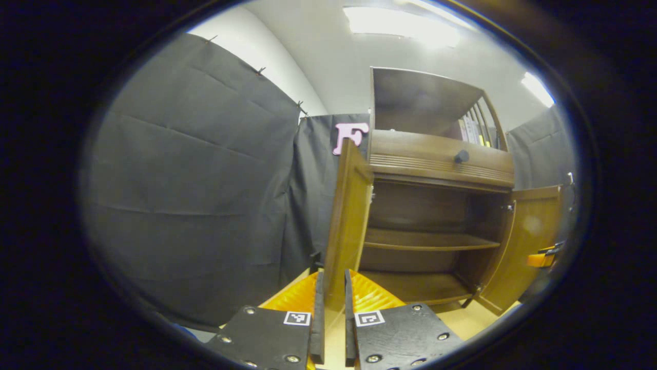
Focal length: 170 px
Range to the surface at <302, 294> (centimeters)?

Approximately 8.8 cm

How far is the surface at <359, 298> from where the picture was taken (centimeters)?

Approximately 7.9 cm

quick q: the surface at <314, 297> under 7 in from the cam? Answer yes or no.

Yes

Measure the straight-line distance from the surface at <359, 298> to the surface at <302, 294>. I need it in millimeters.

Approximately 38 mm

